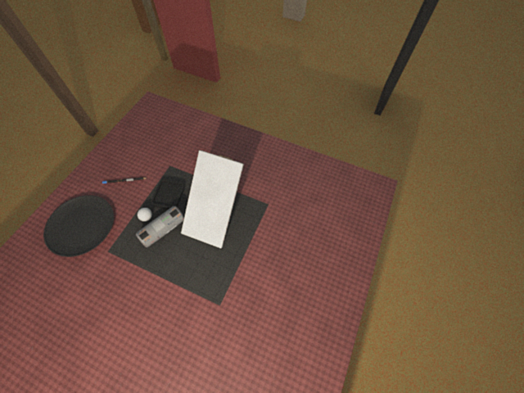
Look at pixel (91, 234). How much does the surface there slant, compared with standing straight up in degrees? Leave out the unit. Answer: 90
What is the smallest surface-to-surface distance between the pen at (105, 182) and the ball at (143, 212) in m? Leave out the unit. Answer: 0.12
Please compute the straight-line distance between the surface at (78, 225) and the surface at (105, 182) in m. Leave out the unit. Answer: 0.16
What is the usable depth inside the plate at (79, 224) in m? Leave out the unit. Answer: 0.01
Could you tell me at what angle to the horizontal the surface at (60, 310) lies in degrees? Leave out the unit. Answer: 0
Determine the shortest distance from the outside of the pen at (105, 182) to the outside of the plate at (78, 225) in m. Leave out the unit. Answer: 0.05
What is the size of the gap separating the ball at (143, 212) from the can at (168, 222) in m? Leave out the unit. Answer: 0.02
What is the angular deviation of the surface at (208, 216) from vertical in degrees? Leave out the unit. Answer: 48
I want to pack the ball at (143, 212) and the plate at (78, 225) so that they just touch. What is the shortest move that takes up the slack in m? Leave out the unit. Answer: 0.07
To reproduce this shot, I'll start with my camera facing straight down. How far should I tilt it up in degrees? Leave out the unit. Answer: 29
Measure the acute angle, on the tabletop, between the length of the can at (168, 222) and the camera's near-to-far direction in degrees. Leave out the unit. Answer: 46
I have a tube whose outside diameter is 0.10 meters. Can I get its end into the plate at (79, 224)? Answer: Yes
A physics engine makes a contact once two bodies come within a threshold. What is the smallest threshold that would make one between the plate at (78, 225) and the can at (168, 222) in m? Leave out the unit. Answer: 0.09
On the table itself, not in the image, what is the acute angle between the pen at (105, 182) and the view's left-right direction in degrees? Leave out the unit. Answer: 7
